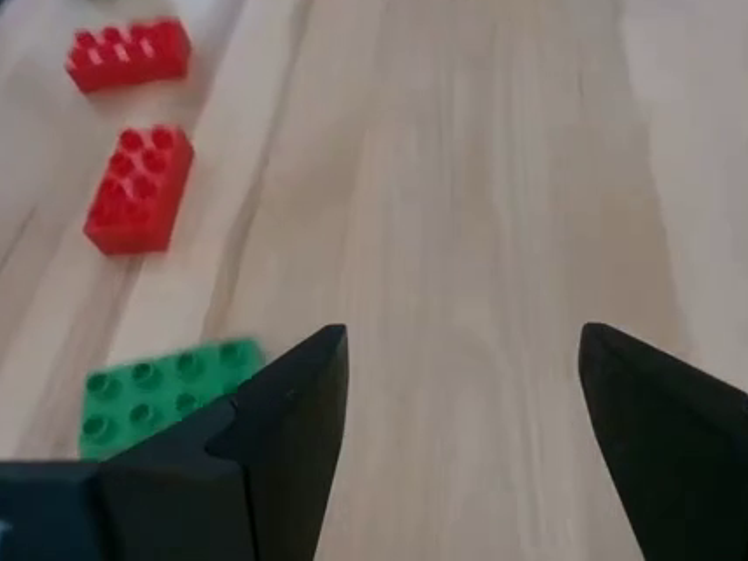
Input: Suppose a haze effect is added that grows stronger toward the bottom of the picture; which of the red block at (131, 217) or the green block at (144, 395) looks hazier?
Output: the green block
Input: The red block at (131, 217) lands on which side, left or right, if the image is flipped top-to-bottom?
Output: left
